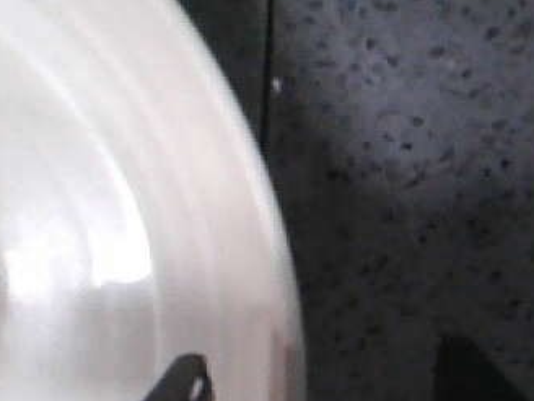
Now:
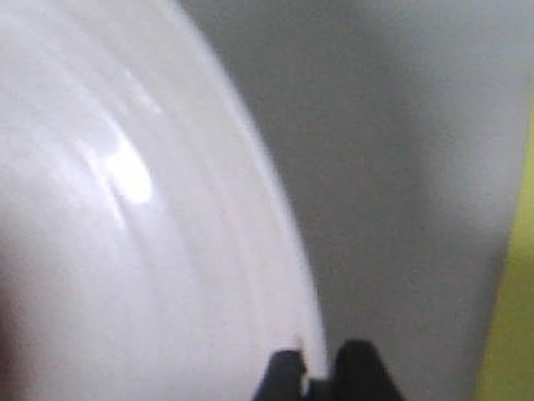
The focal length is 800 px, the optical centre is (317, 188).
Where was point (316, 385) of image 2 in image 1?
on the gripper
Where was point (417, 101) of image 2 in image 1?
out of view
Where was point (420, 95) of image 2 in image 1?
out of view
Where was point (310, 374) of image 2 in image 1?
on the gripper
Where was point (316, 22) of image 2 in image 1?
out of view
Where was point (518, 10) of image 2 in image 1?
out of view
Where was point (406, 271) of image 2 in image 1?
out of view
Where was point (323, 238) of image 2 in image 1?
out of view
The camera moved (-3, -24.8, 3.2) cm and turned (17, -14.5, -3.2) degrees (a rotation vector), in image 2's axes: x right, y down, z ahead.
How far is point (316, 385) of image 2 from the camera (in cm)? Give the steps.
In image 1: it moves with the camera, so can't triangulate
Depth ≈ 10.1 cm
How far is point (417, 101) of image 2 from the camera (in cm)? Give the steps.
In image 1: out of view, so can't triangulate
Depth ≈ 18.4 cm
